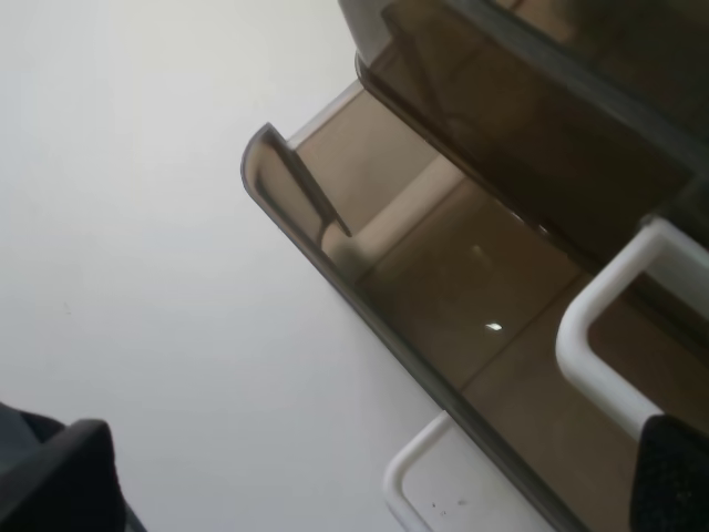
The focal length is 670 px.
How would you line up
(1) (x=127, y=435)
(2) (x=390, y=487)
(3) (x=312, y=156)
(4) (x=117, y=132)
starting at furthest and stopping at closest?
(4) (x=117, y=132) > (1) (x=127, y=435) > (2) (x=390, y=487) > (3) (x=312, y=156)

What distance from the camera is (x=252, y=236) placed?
1.033ft

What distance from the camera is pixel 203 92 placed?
34.4 cm

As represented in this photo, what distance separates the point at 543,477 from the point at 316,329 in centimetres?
10.9

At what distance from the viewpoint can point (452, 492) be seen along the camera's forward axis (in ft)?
0.863

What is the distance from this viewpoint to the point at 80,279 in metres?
0.331

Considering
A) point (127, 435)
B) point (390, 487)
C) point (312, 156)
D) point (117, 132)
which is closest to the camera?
point (312, 156)

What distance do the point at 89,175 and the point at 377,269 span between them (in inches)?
6.38

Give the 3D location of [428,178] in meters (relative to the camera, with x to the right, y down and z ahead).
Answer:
(0.031, -0.039, 0.295)

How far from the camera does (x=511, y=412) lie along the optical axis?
0.869ft

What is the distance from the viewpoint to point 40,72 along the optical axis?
37.3 centimetres

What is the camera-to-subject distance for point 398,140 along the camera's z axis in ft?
0.869

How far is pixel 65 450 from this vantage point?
0.329ft

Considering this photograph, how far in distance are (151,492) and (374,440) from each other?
0.331 ft

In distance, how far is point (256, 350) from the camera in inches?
11.77

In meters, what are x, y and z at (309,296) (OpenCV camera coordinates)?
(-0.021, 0.013, 0.300)

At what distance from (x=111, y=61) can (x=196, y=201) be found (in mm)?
100

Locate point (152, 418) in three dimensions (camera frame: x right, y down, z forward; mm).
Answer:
(-91, 67, 302)

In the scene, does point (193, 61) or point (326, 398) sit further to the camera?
point (193, 61)

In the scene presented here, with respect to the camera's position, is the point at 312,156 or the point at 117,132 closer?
the point at 312,156

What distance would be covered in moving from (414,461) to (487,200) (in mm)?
113

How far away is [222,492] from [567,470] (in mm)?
140

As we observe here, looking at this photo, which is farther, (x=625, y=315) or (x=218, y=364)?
(x=218, y=364)
